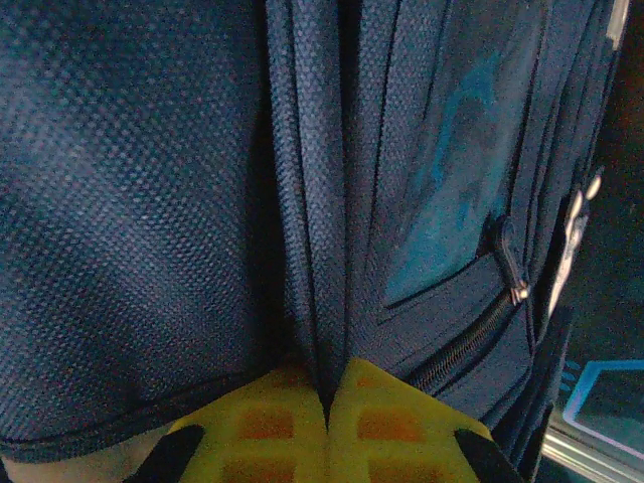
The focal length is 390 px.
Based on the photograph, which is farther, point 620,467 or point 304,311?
point 620,467

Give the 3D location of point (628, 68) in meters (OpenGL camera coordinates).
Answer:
(0.228, 0.128, -0.289)

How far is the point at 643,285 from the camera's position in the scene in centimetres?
40.9

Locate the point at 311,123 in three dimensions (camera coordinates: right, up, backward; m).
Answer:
(-0.002, 0.020, -0.066)

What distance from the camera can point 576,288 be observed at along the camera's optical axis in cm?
46.5

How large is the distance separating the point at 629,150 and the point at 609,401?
442 millimetres

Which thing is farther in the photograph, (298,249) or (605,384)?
(605,384)

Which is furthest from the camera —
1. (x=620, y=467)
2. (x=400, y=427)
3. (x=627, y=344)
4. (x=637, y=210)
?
(x=620, y=467)

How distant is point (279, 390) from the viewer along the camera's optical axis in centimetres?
7.5

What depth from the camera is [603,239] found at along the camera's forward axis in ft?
1.309

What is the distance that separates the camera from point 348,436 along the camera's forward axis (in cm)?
6.1

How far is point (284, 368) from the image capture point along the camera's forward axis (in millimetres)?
84

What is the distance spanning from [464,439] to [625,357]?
1.920 ft

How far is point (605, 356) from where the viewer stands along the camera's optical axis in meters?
0.518

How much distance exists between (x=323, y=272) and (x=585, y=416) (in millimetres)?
770

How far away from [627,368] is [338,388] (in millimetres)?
608

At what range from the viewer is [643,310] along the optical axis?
432 mm

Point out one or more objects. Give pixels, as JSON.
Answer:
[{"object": "backpack", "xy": [131, 201]}]
